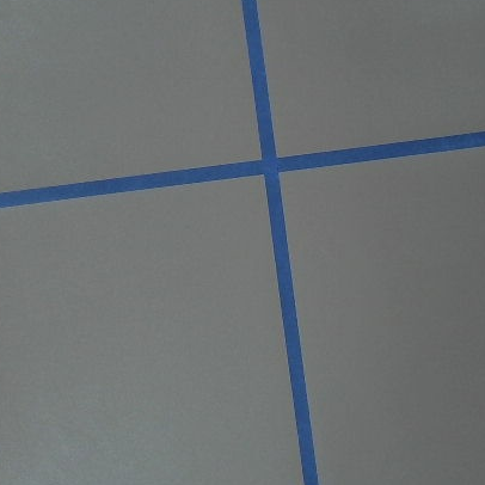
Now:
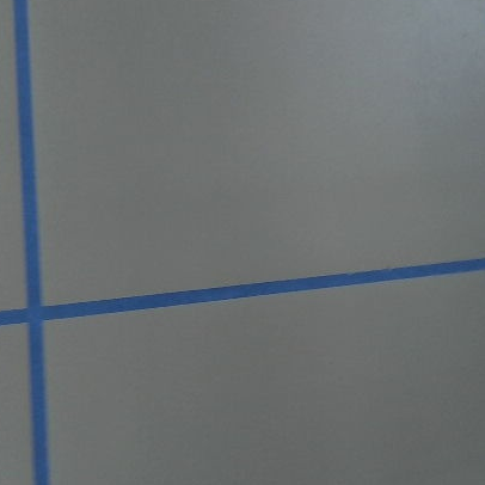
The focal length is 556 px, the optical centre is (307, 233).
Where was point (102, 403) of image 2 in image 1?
[341, 255]
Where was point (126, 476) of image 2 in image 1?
[368, 328]
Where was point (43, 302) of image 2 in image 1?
[279, 154]
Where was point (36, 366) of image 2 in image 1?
[276, 217]
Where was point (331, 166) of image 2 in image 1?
out of view
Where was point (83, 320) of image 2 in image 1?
[318, 171]
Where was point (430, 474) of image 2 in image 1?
out of view
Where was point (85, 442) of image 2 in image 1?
[327, 294]
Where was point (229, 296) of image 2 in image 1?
[471, 145]
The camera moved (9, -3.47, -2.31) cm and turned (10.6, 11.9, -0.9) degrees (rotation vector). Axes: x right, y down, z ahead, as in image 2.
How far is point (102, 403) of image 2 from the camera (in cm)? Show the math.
Same point in image 1: (341, 255)
Lens distortion: small
Without the rotation = (341, 255) rotated by (-10.6, -11.9, 0.9) degrees = (223, 361)
Shift in x = 223 − 102 = 121 px
Pixels from centre = 223 − 307 = -84 px
Depth = (focal length × move right − pixels from centre × move ahead) ÷ shift = (556 × 9 − (-84) × (-2.31)) ÷ 121 = (5004 − 194.04) ÷ 121 = 4809.96 ÷ 121 = 39.8 cm
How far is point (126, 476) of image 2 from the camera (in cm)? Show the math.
Same point in image 1: (368, 328)
Lens distortion: small
Without the rotation = (368, 328) rotated by (-10.6, -11.9, 0.9) degrees = (249, 439)
Shift in x = 249 − 126 = 123 px
Pixels from centre = 249 − 307 = -58 px
Depth = (focal length × move right − pixels from centre × move ahead) ÷ shift = (556 × 9 − (-58) × (-2.31)) ÷ 123 = (5004 − 133.98) ÷ 123 = 4870.02 ÷ 123 = 39.6 cm
